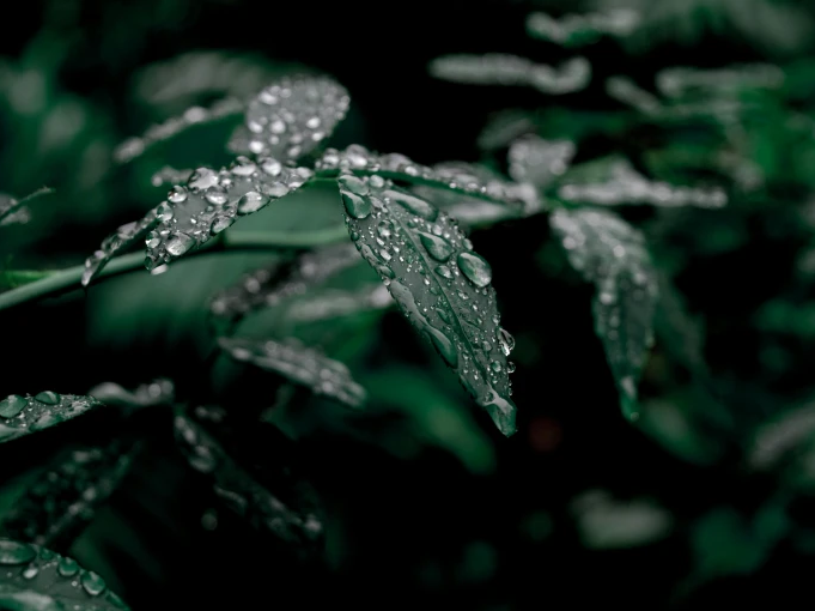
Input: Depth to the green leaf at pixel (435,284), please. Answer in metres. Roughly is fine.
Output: 0.11 m.
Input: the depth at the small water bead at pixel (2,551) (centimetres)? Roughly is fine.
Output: 11 cm.
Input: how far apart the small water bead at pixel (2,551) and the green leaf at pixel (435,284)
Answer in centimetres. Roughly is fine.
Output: 6 cm.
